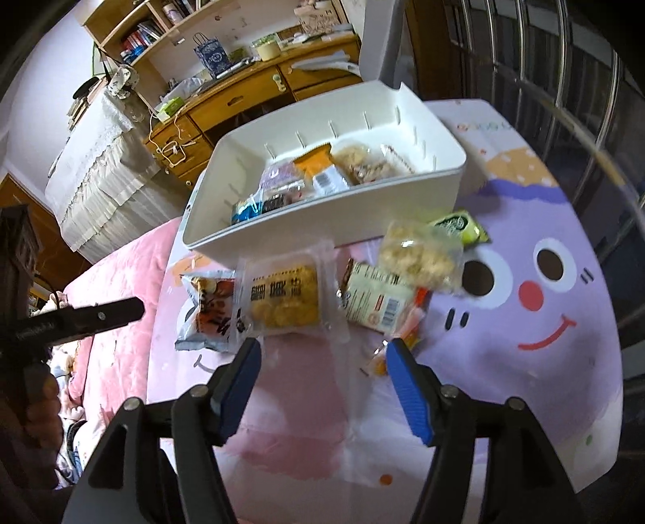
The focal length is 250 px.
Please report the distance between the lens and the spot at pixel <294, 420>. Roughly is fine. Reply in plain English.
22 cm from the camera.
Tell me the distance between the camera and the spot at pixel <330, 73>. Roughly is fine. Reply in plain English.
Its depth is about 77 cm.
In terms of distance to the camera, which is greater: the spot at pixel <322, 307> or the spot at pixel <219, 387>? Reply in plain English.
I'd go with the spot at pixel <322, 307>.
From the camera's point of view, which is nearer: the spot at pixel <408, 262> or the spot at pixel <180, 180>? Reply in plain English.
Closer: the spot at pixel <408, 262>
